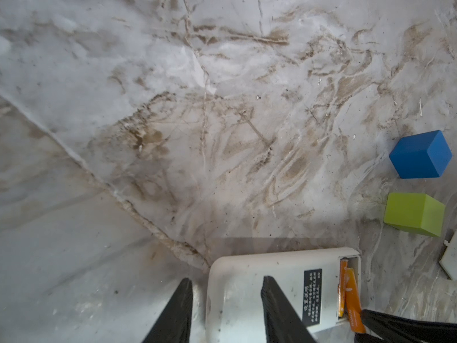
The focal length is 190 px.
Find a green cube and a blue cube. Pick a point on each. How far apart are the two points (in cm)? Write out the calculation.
Green cube: at (414, 215), depth ≈ 17.1 cm
Blue cube: at (420, 155), depth ≈ 17.4 cm
Offset across the image ≈ 5.1 cm
Depth offset = 17.4 − 17.1 = 0.3 cm
Straight-line distance = √(offset across the image² + depth offset²) = √(5.1² + 0.3²) = 5.1 cm
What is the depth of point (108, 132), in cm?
11.6
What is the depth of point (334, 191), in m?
0.17
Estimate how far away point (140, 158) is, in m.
0.12
